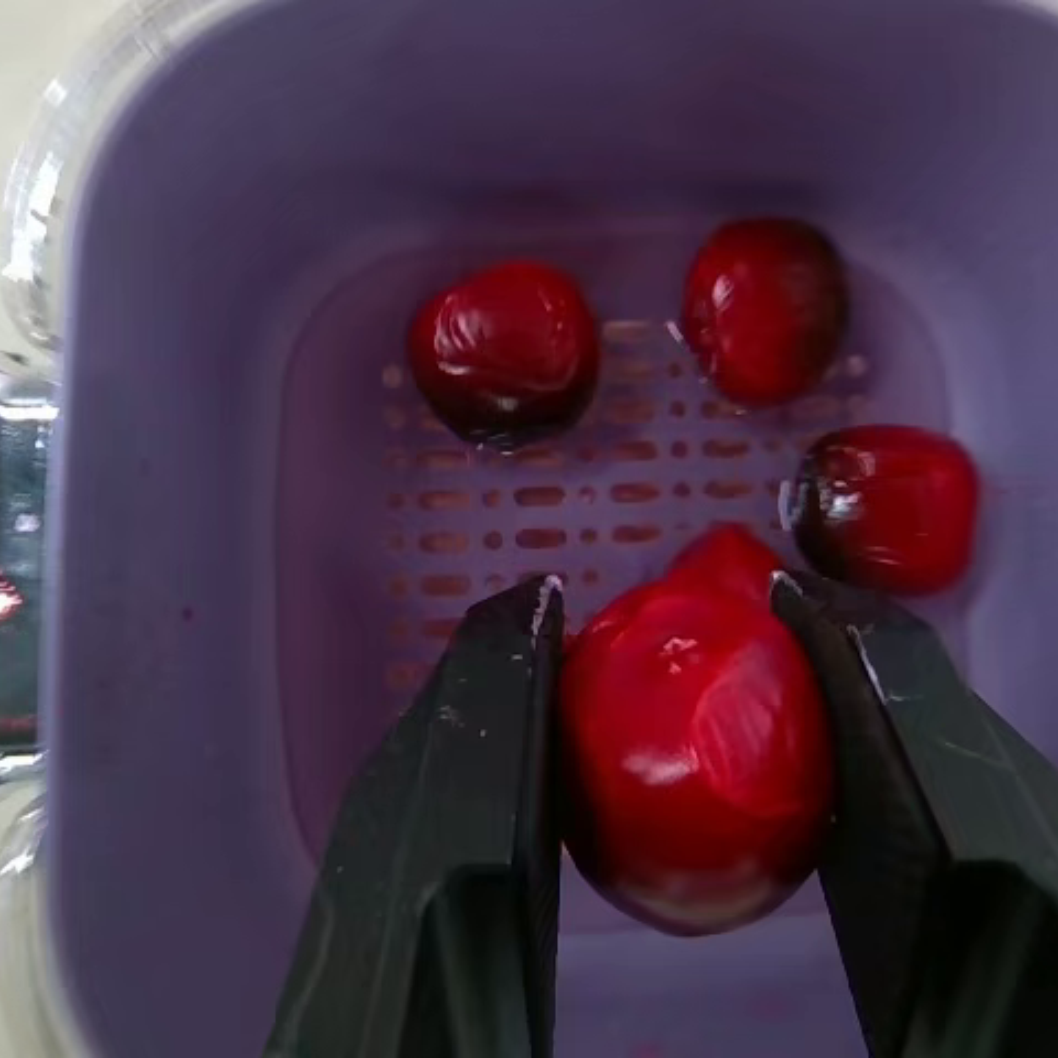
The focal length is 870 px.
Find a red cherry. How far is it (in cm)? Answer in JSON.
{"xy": [695, 748], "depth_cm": 6.9}
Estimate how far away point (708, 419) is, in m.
0.157
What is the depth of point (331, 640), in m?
0.152
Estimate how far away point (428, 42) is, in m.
0.105
